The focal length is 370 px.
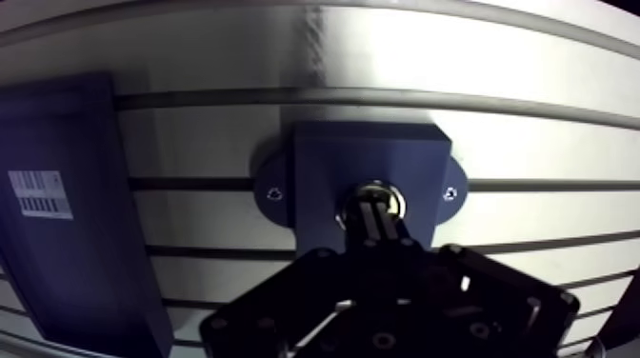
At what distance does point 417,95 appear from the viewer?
0.181 m

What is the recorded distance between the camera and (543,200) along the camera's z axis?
20.7 centimetres

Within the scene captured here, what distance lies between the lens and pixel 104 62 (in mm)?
166

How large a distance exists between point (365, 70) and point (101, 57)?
0.138 meters

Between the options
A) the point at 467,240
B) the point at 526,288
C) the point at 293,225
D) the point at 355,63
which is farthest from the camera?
the point at 467,240

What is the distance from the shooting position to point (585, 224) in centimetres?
21.7

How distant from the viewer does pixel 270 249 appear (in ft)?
0.746

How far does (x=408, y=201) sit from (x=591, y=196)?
0.160m

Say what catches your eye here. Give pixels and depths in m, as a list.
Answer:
- metal bearing [394,197]: 0.173 m
- dark blue housing [324,162]: 0.167 m

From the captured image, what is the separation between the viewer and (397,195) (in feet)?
0.565

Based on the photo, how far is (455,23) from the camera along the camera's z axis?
0.518ft

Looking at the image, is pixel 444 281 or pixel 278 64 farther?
pixel 278 64

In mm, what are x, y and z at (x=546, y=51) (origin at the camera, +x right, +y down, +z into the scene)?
(133, -73, 162)

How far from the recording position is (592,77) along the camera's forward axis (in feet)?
0.544

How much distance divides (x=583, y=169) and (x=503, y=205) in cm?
6.8

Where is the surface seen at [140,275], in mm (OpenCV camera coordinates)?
(-106, 59, 211)

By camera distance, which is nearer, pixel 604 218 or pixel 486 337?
pixel 486 337

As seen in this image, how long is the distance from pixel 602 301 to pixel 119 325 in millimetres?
449
